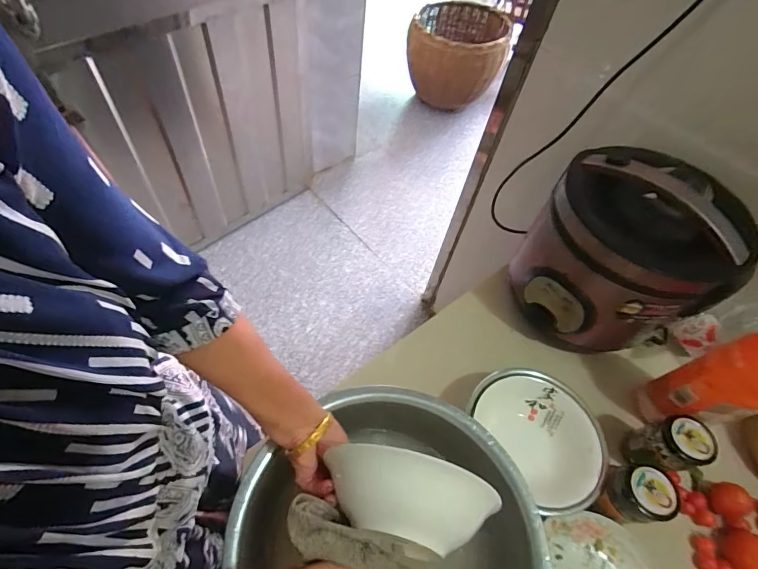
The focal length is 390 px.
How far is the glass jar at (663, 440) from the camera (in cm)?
53.2
